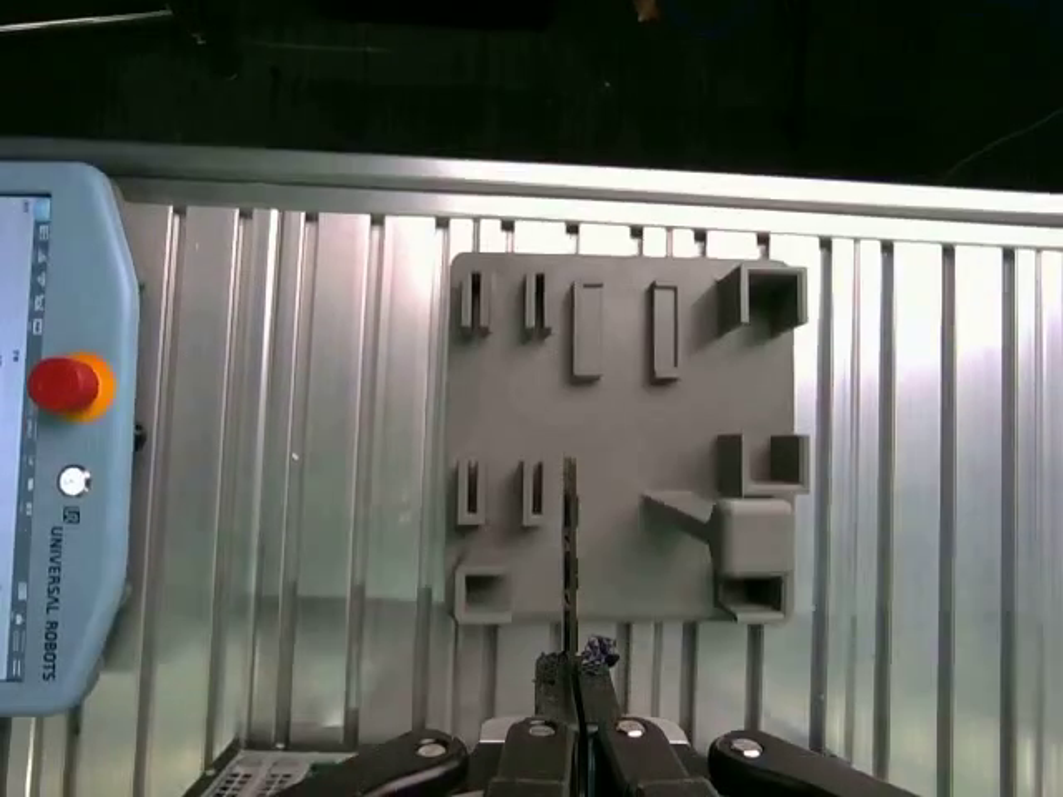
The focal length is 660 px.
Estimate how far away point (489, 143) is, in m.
1.19
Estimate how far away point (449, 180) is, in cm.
39.9
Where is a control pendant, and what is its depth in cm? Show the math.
Location: (52, 467)
Edges: (70, 163), (70, 708)
Size in the image = 708 - 163 = 545 px
Real size ≈ 29.0 cm
Depth = focal length × real size / size in the image = 660 × 29.0 / 545 = 35.1 cm
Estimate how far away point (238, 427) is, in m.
0.39
